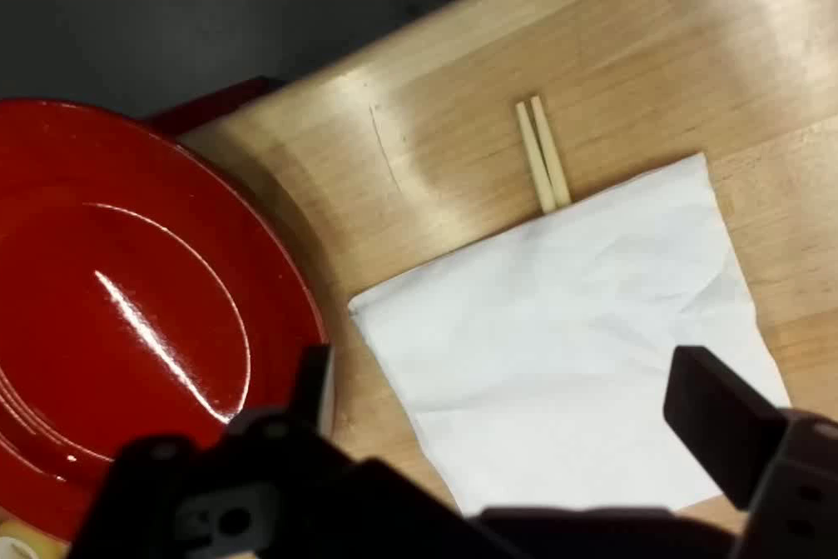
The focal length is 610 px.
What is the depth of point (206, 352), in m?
0.335
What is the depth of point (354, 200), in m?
0.283
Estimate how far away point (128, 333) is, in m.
0.341
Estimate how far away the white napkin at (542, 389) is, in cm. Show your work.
Physical size: about 16.7 cm
Opposite edges: (419, 440), (752, 304)
Size in the image = sqrt((752 - 419)^2 + (440 - 304)^2) = 360 px
Distance from the camera = focal length * physical size / size in the image = 610 * 16.7 / 360 = 28.3 cm
